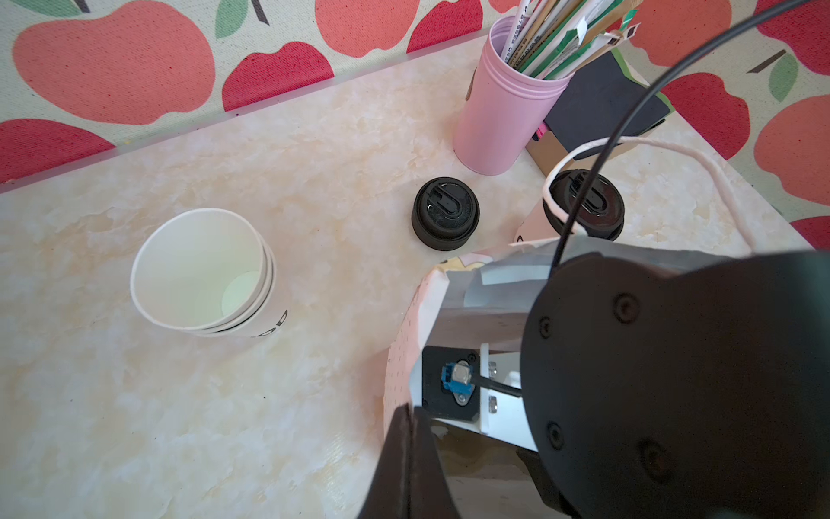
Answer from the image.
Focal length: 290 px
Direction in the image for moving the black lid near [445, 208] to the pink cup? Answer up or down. Up.
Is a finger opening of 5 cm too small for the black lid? Yes.
